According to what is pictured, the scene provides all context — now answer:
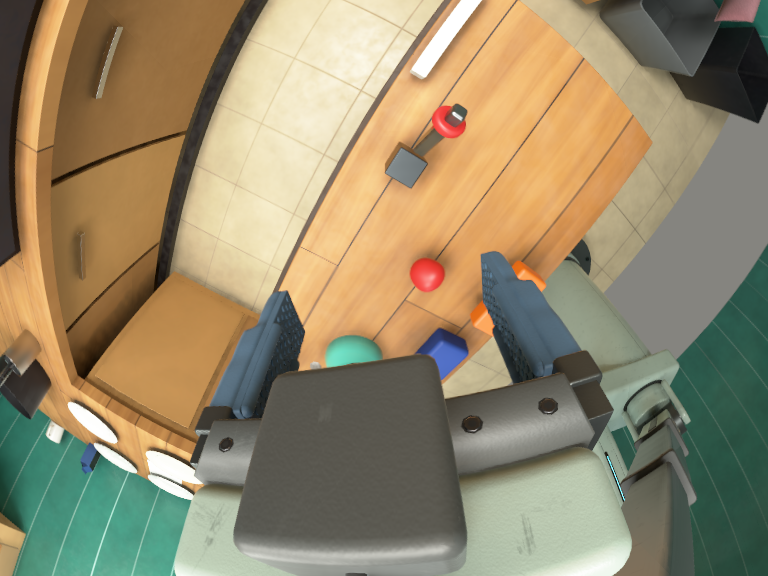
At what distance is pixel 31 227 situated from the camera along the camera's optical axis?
15.71 inches

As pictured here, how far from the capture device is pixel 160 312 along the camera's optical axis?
1.216m

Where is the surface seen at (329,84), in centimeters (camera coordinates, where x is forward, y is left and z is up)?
(105.0, 20.9, 78.0)

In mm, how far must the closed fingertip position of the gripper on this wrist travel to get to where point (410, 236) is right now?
345

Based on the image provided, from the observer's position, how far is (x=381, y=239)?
49.4 centimetres

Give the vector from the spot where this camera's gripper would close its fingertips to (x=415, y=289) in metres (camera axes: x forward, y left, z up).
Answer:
(0.386, -0.052, 0.001)

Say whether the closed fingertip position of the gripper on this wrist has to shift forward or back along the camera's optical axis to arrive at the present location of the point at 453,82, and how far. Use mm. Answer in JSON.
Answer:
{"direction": "forward", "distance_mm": 204}

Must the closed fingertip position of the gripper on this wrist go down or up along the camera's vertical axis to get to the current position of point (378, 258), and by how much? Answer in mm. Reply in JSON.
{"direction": "up", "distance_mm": 51}

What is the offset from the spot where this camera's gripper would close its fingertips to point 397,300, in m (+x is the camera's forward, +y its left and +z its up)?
(0.399, -0.022, -0.018)

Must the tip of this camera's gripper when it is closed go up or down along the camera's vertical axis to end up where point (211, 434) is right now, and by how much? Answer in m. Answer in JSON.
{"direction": "down", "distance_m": 0.036}

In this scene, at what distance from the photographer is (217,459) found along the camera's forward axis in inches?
2.57

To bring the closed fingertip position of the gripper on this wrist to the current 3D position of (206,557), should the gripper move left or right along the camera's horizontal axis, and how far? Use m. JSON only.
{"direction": "left", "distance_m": 0.038}

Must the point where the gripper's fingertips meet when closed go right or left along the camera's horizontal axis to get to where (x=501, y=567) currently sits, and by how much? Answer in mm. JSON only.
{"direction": "right", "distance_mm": 18}

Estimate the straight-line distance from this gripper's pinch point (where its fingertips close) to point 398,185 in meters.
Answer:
0.326

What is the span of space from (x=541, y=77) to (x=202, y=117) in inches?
49.63

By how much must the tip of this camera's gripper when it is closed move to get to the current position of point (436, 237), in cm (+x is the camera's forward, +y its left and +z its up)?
(33.3, -8.0, 8.2)

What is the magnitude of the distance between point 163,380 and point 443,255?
1.155 m

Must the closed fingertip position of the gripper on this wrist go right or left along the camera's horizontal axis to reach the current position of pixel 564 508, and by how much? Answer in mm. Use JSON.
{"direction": "right", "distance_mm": 31}

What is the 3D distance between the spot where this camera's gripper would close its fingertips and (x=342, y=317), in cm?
43.0

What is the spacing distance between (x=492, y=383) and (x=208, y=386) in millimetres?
1666
